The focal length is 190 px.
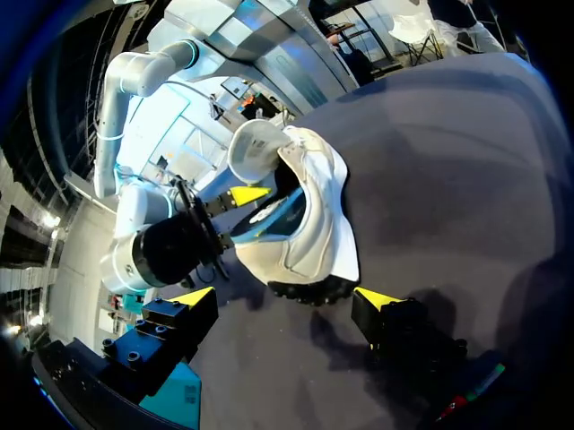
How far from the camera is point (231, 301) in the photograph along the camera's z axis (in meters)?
0.31

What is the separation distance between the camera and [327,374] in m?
0.15

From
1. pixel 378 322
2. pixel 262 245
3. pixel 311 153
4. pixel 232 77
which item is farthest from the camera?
pixel 232 77

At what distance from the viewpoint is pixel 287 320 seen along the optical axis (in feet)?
0.72

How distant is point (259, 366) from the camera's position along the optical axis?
0.669 feet

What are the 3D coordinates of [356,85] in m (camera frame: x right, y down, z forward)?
(0.307, -0.579, 0.627)

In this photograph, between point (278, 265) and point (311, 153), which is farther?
point (311, 153)

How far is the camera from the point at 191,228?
0.20m

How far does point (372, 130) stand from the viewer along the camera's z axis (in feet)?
0.88

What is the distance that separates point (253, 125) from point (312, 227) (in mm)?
112

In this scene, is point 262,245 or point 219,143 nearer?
point 262,245

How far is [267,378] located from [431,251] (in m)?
0.25

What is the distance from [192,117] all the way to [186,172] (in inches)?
46.83

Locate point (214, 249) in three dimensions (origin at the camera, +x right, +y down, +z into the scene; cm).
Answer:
(-8.3, 3.6, 21.2)

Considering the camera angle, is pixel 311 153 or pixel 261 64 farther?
pixel 261 64

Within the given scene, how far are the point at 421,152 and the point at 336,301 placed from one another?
21.6cm

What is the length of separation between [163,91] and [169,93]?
3.54 inches

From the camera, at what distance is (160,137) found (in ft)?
5.08

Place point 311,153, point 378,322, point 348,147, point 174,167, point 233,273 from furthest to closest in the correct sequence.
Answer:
point 174,167 → point 233,273 → point 348,147 → point 311,153 → point 378,322

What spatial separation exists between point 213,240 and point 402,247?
210 mm

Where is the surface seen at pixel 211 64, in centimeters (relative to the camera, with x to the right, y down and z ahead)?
(-26.5, -55.3, 47.0)

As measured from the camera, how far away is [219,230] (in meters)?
0.46

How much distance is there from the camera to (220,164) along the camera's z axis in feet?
9.89
